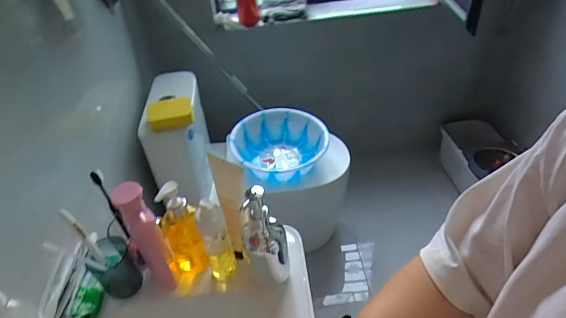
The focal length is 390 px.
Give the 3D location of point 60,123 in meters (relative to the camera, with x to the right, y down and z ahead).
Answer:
(-0.532, -0.084, 0.930)

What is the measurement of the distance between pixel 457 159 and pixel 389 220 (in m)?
0.386

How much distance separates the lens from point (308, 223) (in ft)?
4.904

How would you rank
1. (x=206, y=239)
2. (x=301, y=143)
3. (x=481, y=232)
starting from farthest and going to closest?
1. (x=301, y=143)
2. (x=206, y=239)
3. (x=481, y=232)

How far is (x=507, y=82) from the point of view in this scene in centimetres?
153.9

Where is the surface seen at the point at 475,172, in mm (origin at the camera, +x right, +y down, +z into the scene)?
(784, 57, 1623)

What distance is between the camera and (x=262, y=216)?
0.588m

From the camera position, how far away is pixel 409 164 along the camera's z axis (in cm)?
209.3

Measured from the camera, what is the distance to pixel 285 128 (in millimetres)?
1473

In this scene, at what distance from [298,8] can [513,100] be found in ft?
3.021

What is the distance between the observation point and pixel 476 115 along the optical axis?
5.281 feet

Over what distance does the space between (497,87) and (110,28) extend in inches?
54.52

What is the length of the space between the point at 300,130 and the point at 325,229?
0.429 metres

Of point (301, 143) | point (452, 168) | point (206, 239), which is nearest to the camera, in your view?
point (206, 239)

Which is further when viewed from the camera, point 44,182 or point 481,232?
point 44,182

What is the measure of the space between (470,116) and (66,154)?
1456 mm

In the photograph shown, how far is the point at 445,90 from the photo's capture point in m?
1.625

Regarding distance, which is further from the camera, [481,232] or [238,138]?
[238,138]

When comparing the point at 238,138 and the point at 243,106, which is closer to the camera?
the point at 238,138

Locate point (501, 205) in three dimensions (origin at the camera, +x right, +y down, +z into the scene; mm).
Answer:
(175, 37, 320)

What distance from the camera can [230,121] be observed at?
5.052 ft

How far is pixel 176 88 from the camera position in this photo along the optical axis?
1.352m

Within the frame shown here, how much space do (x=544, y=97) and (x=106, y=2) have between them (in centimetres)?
158.6
